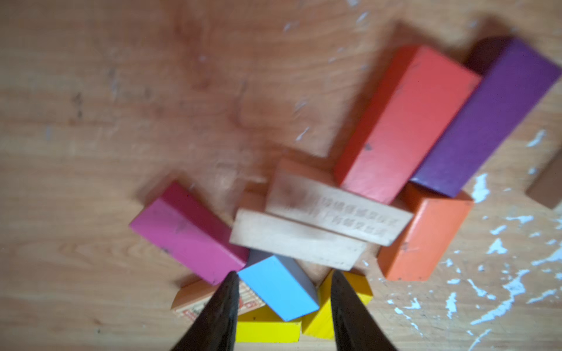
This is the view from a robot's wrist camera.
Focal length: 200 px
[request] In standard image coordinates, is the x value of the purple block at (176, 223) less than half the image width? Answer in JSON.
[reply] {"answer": "yes"}
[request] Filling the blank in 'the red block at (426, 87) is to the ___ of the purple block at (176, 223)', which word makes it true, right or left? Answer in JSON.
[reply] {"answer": "right"}
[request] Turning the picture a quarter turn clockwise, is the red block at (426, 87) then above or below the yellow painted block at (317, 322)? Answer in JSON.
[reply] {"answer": "below"}
